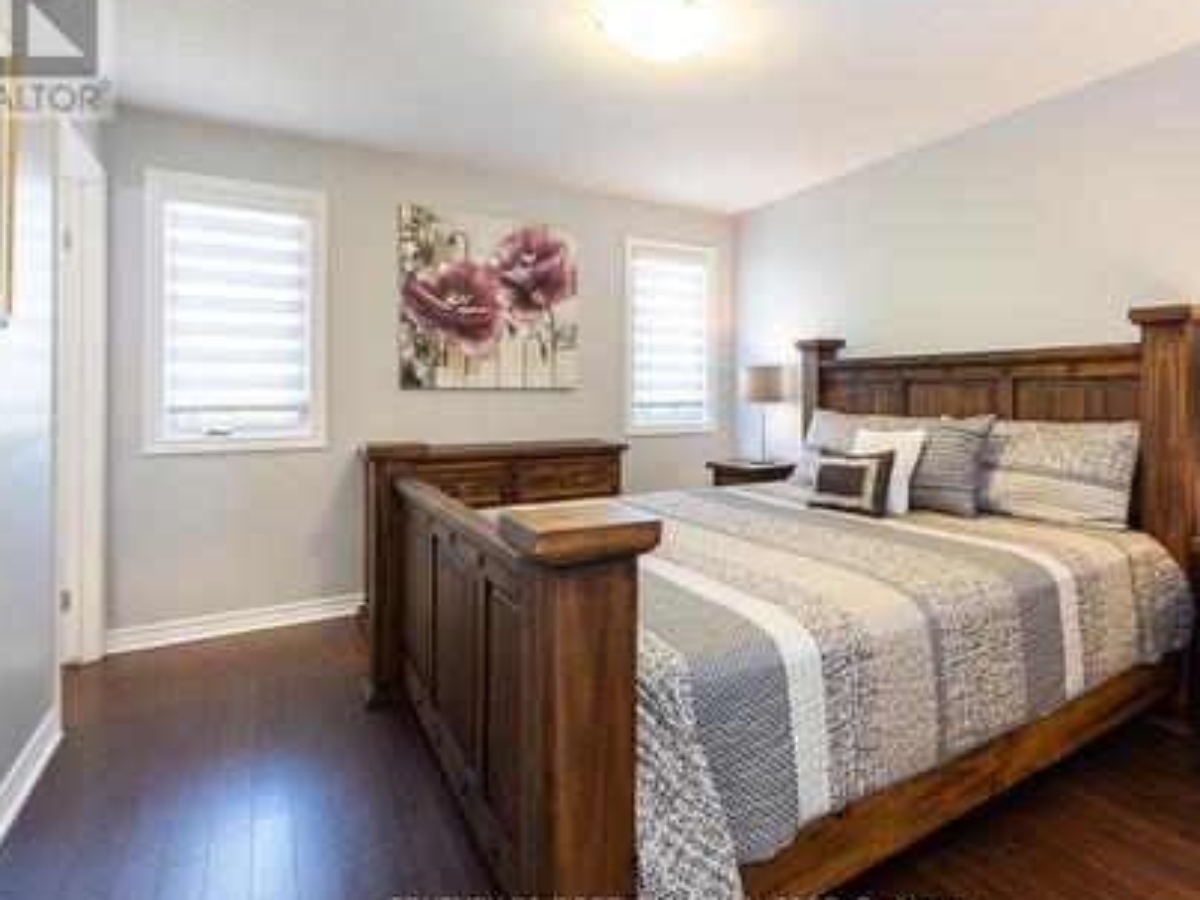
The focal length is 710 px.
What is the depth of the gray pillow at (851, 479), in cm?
293.6
